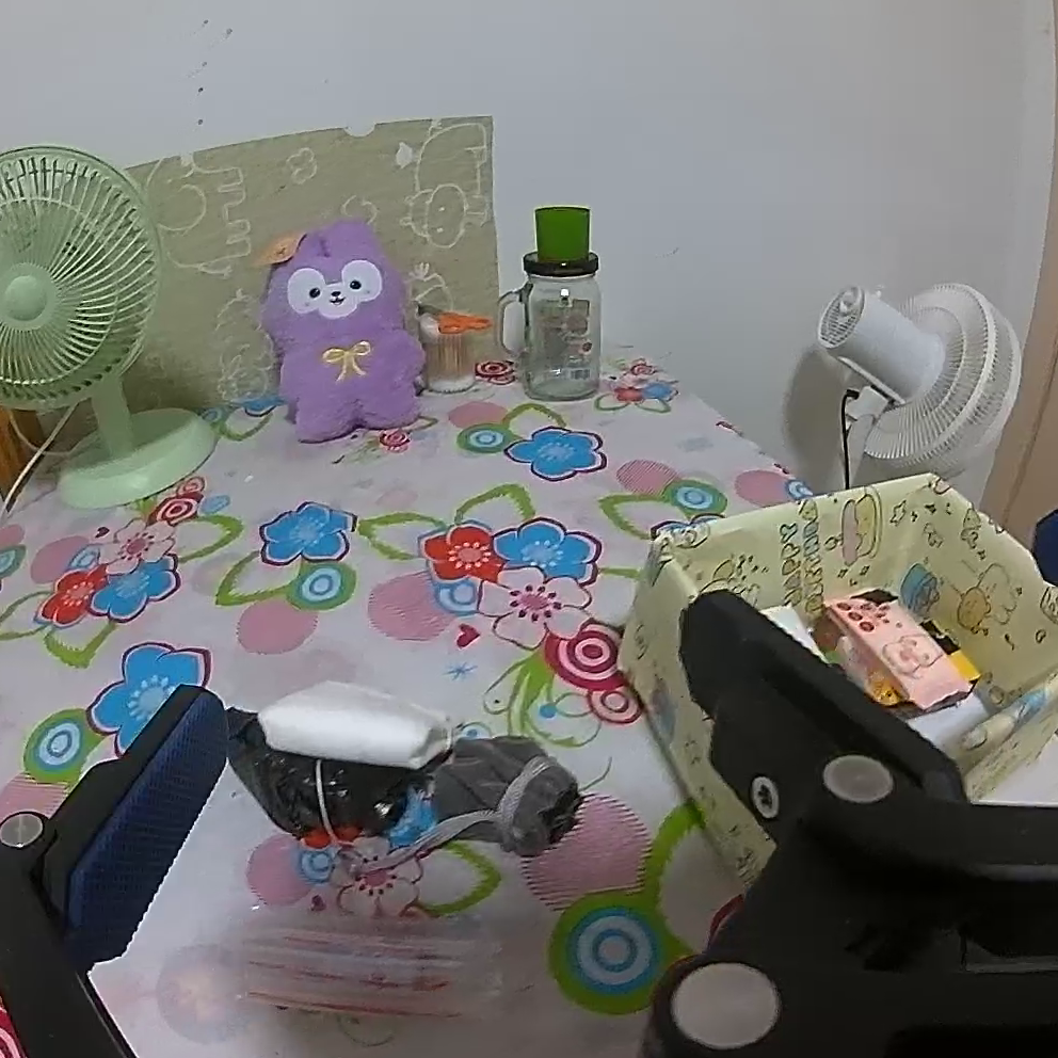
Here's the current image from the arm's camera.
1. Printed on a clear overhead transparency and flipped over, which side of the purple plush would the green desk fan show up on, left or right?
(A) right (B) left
(A)
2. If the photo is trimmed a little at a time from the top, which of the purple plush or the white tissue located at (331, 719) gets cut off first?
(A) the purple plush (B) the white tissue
(A)
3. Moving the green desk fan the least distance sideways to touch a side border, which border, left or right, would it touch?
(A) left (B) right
(A)
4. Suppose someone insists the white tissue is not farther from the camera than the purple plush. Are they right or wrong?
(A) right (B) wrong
(A)
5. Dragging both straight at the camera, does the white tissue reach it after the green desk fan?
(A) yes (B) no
(B)
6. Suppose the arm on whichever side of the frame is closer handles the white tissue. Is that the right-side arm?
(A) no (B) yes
(A)
